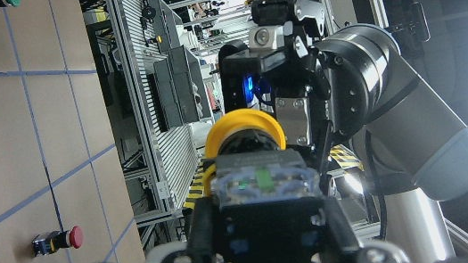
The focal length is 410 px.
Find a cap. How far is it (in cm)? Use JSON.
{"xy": [75, 235], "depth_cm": 77.2}
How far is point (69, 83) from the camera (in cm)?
107.8
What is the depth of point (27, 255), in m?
0.714
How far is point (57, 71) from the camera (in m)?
1.027
